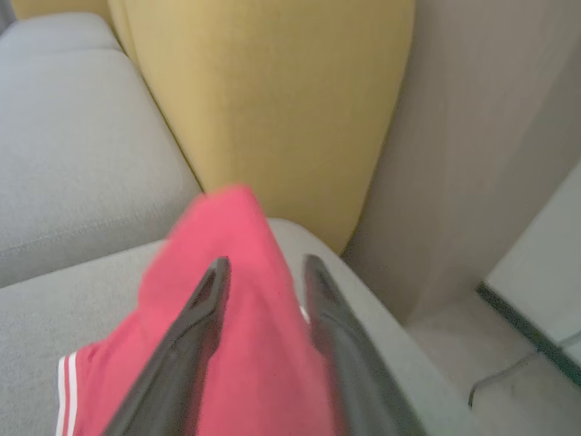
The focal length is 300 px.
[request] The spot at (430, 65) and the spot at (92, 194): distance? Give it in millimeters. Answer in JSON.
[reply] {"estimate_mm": 544}
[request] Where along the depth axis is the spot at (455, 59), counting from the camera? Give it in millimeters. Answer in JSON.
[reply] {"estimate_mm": 442}
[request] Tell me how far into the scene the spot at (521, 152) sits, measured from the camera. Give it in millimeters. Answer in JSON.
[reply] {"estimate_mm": 420}
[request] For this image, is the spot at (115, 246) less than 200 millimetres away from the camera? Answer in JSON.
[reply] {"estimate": false}
